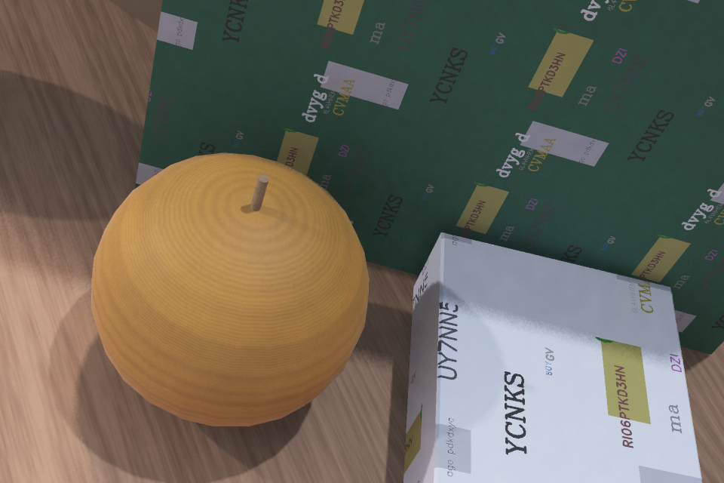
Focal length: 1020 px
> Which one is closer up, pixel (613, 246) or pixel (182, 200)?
pixel (182, 200)
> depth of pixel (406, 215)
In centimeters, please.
30.6 cm
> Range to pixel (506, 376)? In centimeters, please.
27.4 cm
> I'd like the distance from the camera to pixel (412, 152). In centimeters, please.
28.7 cm
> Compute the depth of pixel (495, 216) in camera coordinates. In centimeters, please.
30.2 cm
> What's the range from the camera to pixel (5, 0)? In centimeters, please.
35.7 cm
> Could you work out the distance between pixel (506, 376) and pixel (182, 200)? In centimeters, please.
9.9 cm
